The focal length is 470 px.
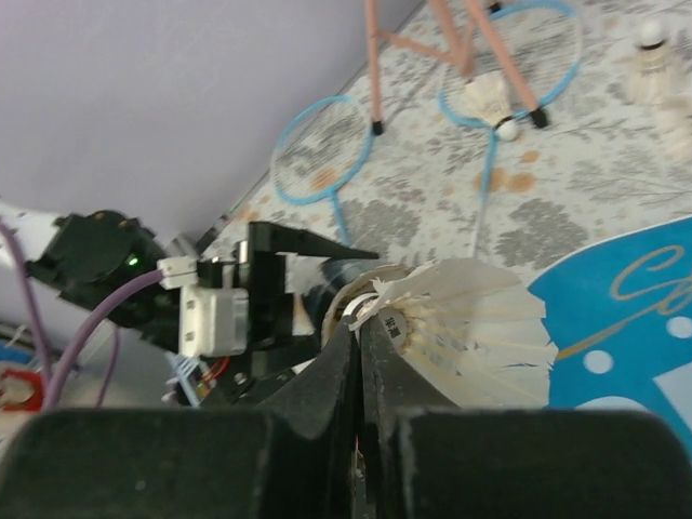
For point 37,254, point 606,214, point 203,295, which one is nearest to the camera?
point 203,295

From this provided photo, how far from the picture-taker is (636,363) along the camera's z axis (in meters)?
0.376

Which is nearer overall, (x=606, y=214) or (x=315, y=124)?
(x=606, y=214)

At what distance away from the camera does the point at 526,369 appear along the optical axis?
0.496 feet

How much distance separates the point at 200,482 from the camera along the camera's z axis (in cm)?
3.0

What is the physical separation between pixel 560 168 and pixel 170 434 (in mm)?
569

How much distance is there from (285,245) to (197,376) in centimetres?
39.8

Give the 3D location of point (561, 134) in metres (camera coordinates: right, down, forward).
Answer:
(0.258, -0.149, 0.547)

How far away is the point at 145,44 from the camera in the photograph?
0.725 m

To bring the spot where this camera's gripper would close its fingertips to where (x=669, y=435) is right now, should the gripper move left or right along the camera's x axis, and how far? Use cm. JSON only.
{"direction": "right", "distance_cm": 1.7}

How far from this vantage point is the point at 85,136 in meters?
0.739

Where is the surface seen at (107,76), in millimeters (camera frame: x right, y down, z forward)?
(-359, -276, 717)

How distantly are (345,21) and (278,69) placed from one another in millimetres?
162

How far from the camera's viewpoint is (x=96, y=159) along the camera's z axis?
2.502 ft

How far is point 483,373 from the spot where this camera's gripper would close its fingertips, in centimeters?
4.3

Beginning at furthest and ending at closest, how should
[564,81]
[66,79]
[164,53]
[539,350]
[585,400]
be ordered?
1. [164,53]
2. [66,79]
3. [564,81]
4. [585,400]
5. [539,350]

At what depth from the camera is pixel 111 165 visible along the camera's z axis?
0.779 m

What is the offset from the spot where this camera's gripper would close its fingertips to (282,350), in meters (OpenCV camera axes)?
(-0.053, 0.050, 0.211)

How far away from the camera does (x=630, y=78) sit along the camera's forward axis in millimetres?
534

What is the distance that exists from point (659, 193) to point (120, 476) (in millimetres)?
537

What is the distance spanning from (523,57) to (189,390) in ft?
2.174

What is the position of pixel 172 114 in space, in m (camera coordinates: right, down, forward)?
(-0.289, -0.243, 0.793)

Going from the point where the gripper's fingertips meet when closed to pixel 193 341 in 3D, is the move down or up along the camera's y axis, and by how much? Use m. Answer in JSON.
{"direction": "down", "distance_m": 0.031}

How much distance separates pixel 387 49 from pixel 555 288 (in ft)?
1.925

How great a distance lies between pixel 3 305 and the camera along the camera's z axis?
2.548 feet

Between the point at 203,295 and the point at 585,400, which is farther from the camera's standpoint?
the point at 585,400

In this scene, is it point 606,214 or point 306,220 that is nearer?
point 606,214
